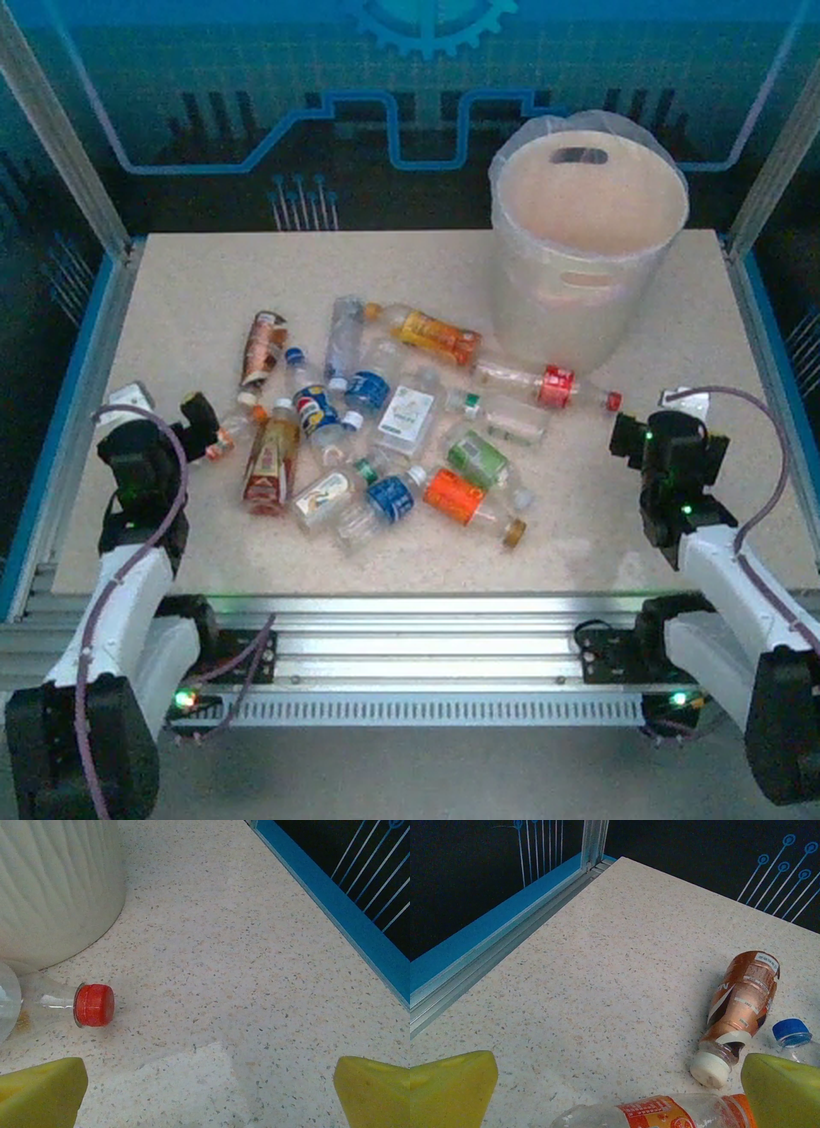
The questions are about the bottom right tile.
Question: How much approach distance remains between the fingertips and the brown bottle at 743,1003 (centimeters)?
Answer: 14.1

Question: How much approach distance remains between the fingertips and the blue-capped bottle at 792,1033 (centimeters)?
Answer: 12.9

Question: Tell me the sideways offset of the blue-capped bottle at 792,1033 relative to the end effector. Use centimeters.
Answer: right by 17.5

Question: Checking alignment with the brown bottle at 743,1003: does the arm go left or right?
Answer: right

